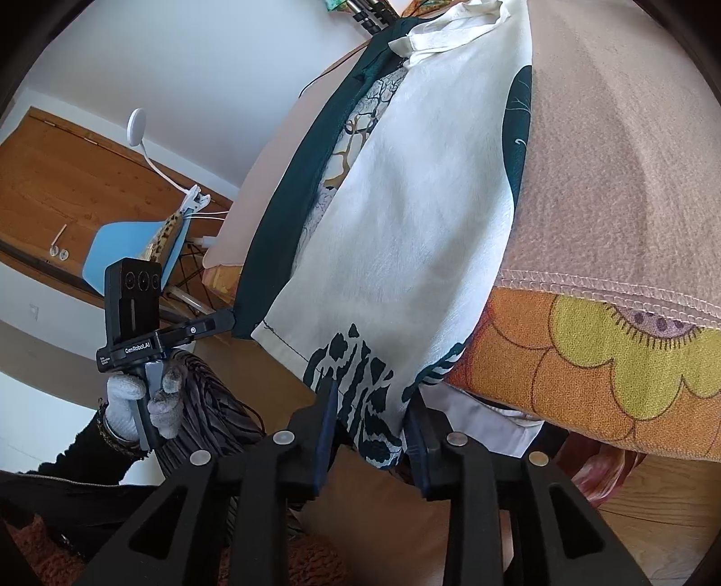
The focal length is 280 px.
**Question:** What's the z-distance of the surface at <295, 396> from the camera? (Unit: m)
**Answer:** 0.776 metres, roughly.

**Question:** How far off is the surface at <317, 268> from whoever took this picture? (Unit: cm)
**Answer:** It's about 16.2 centimetres away.

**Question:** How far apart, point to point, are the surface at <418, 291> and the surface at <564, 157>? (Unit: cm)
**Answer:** approx 9.4 centimetres

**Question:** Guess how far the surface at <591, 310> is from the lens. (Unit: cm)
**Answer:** Roughly 7.0 centimetres from the viewpoint.

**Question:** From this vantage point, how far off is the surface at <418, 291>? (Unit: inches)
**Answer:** Somewhere near 4.4 inches.

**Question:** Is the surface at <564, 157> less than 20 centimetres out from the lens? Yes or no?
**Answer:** Yes

